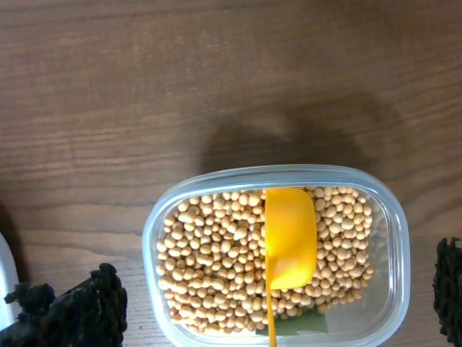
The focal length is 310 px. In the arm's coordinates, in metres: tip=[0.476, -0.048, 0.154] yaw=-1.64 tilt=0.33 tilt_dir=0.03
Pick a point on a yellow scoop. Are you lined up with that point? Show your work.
Yellow scoop: at (289, 236)
Going straight down, the gripper lands at: (274, 211)
Offset right in the picture ~ 0.009 m
Offset up in the picture ~ -0.015 m
Picture right, in the arm's axes = (cos(yaw), sin(yaw)) = (cos(-1.64), sin(-1.64)) = (-0.069, -0.998)
Picture up, in the arm's axes = (-sin(yaw), cos(yaw)) = (0.998, -0.069)
Move = offset right * picture right + offset up * picture up = 0.009 * (-0.069, -0.998) + (-0.015) * (0.998, -0.069) = (-0.016, -0.008) m
Target = tip + move = (0.476, -0.048) + (-0.016, -0.008) = (0.460, -0.056) m
Distance to move = sqrt((-0.016)**2 + (-0.008)**2) = 0.018 m
Lined up (within 0.02 m)? 0.018 < 0.02, so yes
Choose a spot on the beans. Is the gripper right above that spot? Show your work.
Beans: at (213, 260)
Going straight down, the gripper lands at: (274, 211)
Offset right in the picture ~ -0.039 m
Offset up in the picture ~ -0.033 m
Picture right, in the arm's axes = (cos(yaw), sin(yaw)) = (cos(-1.64), sin(-1.64)) = (-0.069, -0.998)
Picture up, in the arm's axes = (-sin(yaw), cos(yaw)) = (0.998, -0.069)
Move = offset right * picture right + offset up * picture up = -0.039 * (-0.069, -0.998) + (-0.033) * (0.998, -0.069) = (-0.030, 0.041) m
Target = tip + move = (0.476, -0.048) + (-0.030, 0.041) = (0.446, -0.007) m
Distance to move = sqrt((-0.030)**2 + 0.041**2) = 0.051 m
Lined up (within 0.02 m)? 0.051 >= 0.02, so no
